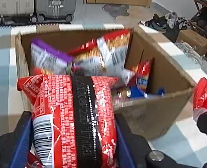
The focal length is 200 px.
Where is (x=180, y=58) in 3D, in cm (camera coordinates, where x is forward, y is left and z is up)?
(64.1, -26.7, 7.9)

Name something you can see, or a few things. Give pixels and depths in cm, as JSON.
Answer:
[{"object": "red noodle packet", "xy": [75, 122], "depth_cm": 10.7}]

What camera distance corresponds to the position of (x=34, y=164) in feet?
0.342

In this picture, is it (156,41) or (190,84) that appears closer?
(190,84)

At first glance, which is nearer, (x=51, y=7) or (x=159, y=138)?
(x=159, y=138)

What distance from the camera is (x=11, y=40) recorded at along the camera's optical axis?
56.5 cm

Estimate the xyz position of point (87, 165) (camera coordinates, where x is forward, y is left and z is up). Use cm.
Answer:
(10.1, 0.7, -4.4)

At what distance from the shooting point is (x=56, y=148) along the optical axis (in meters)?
0.101

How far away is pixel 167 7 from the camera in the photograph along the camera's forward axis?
9.604ft

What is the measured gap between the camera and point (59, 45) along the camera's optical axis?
0.375 metres

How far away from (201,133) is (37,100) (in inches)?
16.29

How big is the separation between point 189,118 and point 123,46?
0.260 metres

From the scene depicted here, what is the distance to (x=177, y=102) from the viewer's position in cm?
30.2

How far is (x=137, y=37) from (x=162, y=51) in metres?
0.078

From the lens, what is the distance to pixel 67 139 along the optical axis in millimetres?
103

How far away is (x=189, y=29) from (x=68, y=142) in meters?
2.357

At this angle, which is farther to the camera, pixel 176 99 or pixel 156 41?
pixel 156 41

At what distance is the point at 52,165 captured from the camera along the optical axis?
3.94 inches
